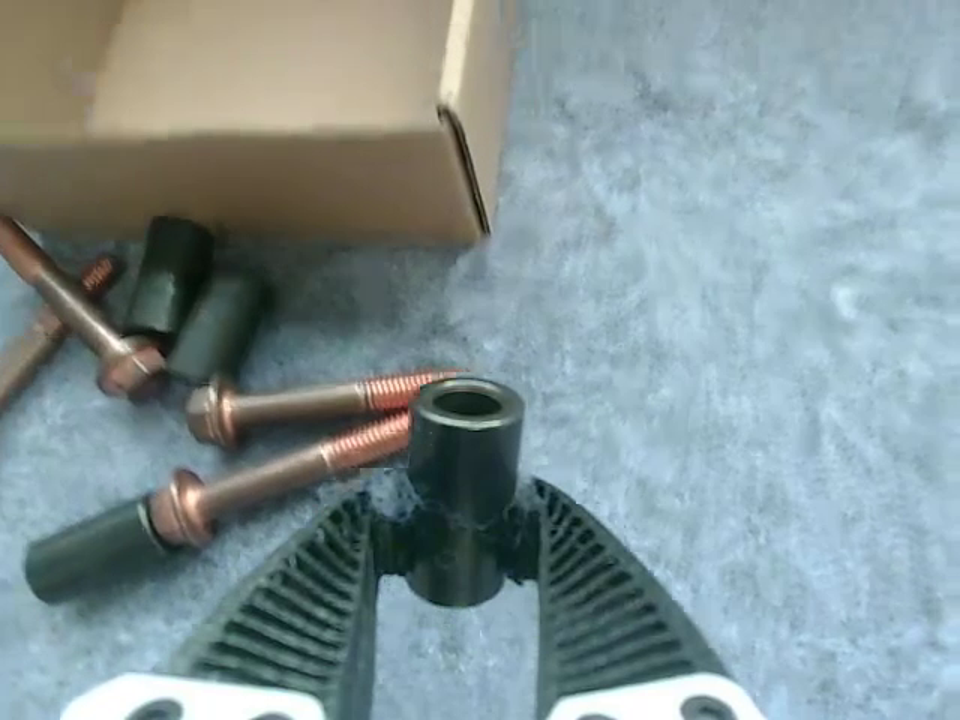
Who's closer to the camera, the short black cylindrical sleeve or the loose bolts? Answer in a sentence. The short black cylindrical sleeve is closer to the camera.
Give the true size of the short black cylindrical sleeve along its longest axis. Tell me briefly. 38 millimetres, roughly.
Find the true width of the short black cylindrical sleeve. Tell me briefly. Just about 16 millimetres.
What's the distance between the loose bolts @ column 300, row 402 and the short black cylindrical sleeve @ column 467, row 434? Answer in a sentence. I get 92 millimetres.
